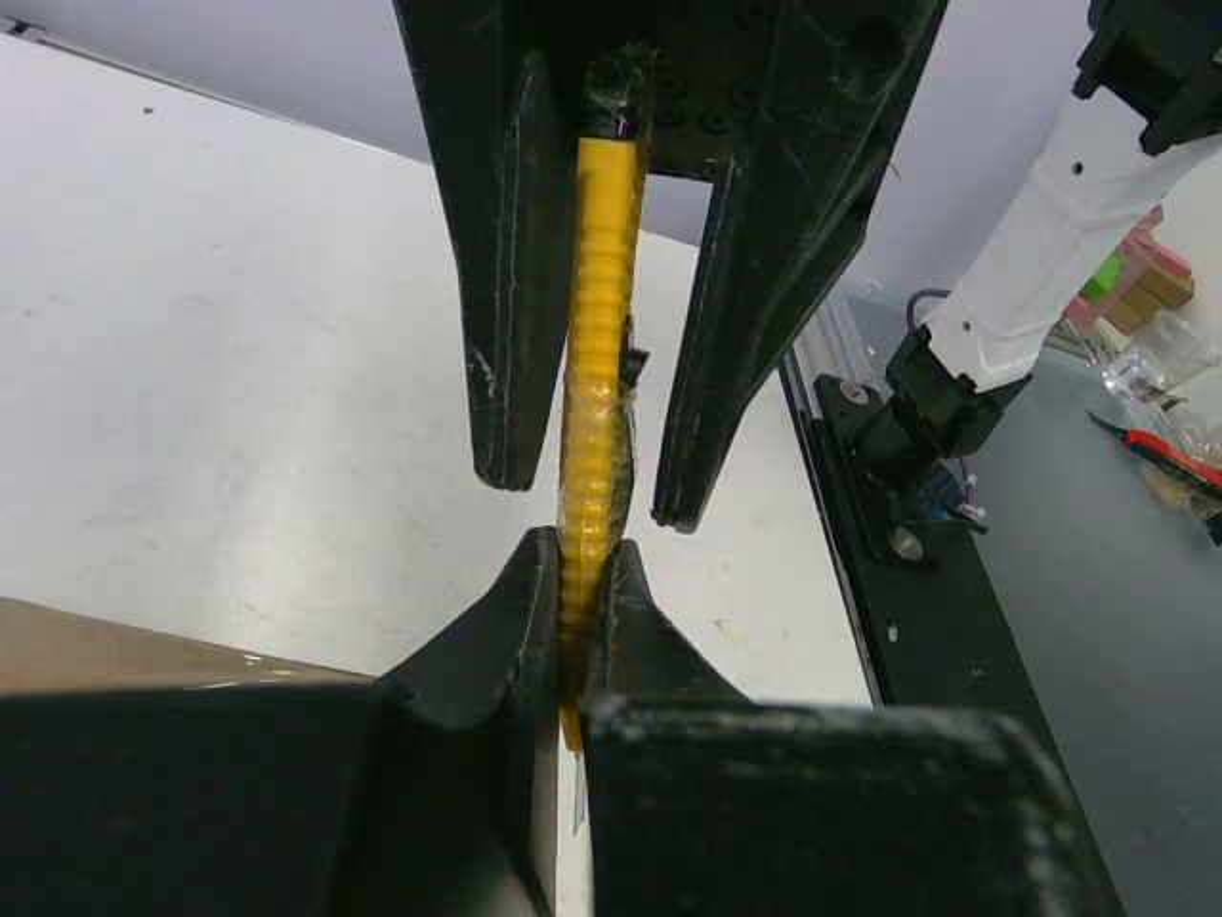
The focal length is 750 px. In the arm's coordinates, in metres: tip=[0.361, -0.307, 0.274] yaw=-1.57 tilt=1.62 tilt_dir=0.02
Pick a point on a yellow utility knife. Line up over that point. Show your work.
Yellow utility knife: at (602, 325)
Spot straight below the gripper: (581, 553)
Offset right in the image: about -0.013 m (measured parallel to the ground, though from here the point appears right of the landing spot)
Offset up in the image: about 0.009 m
Image right, in the arm's axes = (cos(yaw), sin(yaw)) = (cos(-1.57), sin(-1.57)) = (0.001, -1.000)
Image up, in the arm's axes = (-sin(yaw), cos(yaw)) = (1.000, 0.001)
Move = offset right * image right + offset up * image up = -0.013 * (0.001, -1.000) + 0.009 * (1.000, 0.001) = (0.009, 0.013) m
Target = tip + move = (0.361, -0.307) + (0.009, 0.013) = (0.370, -0.294) m
Distance to move = sqrt(0.009^2 + 0.013^2) = 0.016 m
Lined up before the move (within 0.02 m)? 0.016 < 0.02, so yes
